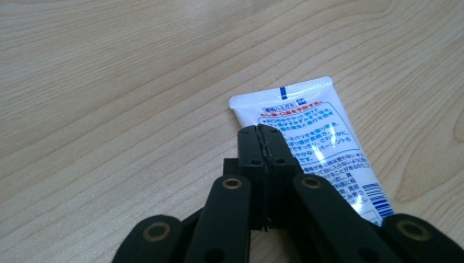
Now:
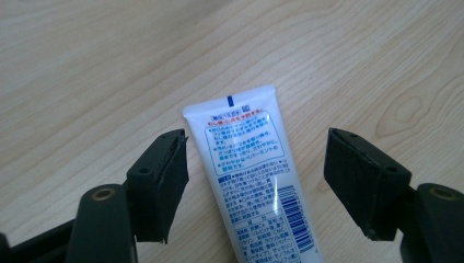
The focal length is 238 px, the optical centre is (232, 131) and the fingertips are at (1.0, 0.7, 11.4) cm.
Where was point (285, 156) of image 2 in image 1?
[360, 150]
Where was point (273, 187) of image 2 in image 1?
[357, 184]
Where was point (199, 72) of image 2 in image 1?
[248, 64]
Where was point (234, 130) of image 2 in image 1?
[292, 123]
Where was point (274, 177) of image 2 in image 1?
[355, 171]
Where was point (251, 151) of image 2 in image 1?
[318, 144]
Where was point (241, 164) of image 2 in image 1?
[309, 158]
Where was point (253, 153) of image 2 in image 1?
[321, 146]
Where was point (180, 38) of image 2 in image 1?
[228, 30]
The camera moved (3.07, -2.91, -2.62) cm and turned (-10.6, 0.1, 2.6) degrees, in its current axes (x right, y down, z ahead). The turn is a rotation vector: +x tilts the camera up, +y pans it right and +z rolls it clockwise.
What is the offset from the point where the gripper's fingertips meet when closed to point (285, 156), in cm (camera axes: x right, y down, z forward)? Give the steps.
Same point in image 1: (360, 150)
Lens distortion: small
Without the rotation = (360, 150) rotated by (10.6, -0.1, -2.6) degrees = (360, 100)
Disparity in x = 360 − 285 = 75 px
Pixels from centre = 360 − 232 = 128 px
Depth = (focal length × move right − pixels from centre × move ahead) ÷ disparity = (238 × 3.07 − 128 × (-2.62)) ÷ 75 = (730.66 − (-335.36)) ÷ 75 = 1066.02 ÷ 75 = 14.2 cm
Right of the camera = (x − centre x) × depth ÷ focal length = (285 − 232) × 14.2 ÷ 238 = 3.2 cm
Down from the camera = (y − centre y) × depth ÷ focal length = (156 − 131) × 14.2 ÷ 238 = 1.5 cm
Offset = (right, down, depth) − fingertips = (3.2, 1.5, 14.2) − (1.0, 0.7, 11.4) = (2.2, 0.8, 2.8) cm
Between the fingers? no
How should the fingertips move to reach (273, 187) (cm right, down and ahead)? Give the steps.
Same point in image 1: (357, 184)
Lens distortion: small
Without the rotation = (357, 184) rotated by (10.6, -0.1, -2.6) degrees = (355, 134)
Disparity in x = 355 − 273 = 82 px
Pixels from centre = 355 − 232 = 123 px
Depth = (focal length × move right − pixels from centre × move ahead) ÷ disparity = (238 × 3.07 − 123 × (-2.62)) ÷ 82 = (730.66 − (-322.26)) ÷ 82 = 1052.92 ÷ 82 = 12.8 cm
Right of the camera = (x − centre x) × depth ÷ focal length = (273 − 232) × 12.8 ÷ 238 = 2.2 cm
Down from the camera = (y − centre y) × depth ÷ focal length = (187 − 131) × 12.8 ÷ 238 = 3.0 cm
Offset = (right, down, depth) − fingertips = (2.2, 3.0, 12.8) − (1.0, 0.7, 11.4) = (1.2, 2.3, 1.4) cm
Between the fingers? no
